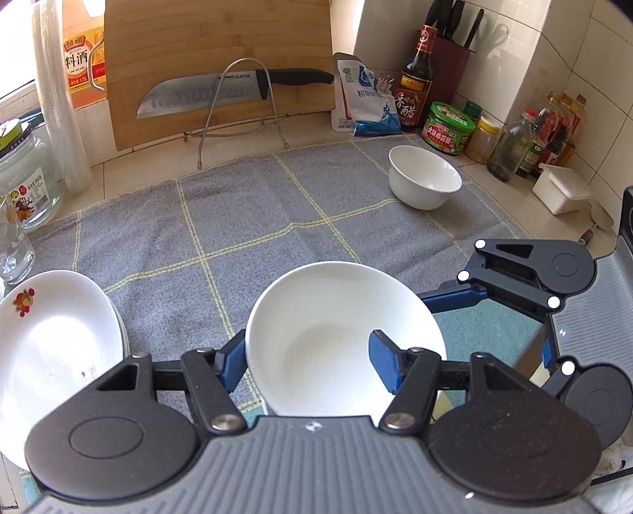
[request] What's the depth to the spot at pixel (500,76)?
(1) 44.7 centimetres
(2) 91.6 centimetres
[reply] (1) 44.7 centimetres
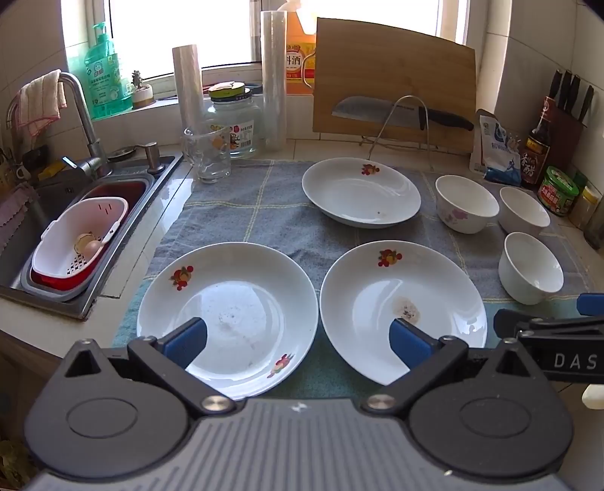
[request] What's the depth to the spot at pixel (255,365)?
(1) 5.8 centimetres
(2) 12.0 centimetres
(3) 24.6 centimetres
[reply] (3) 24.6 centimetres
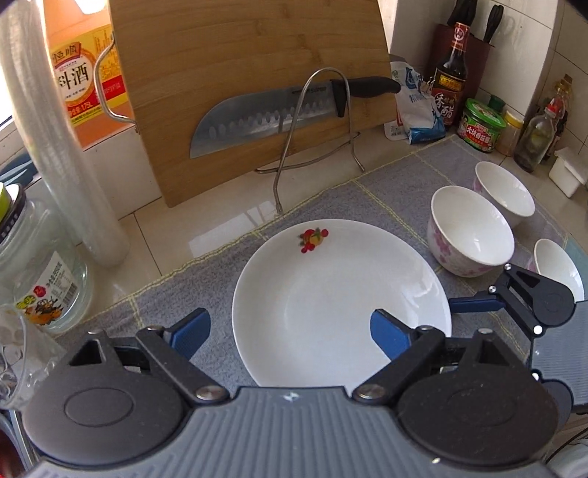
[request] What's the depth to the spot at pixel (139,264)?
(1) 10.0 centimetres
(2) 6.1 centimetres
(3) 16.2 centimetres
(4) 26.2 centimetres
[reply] (4) 26.2 centimetres
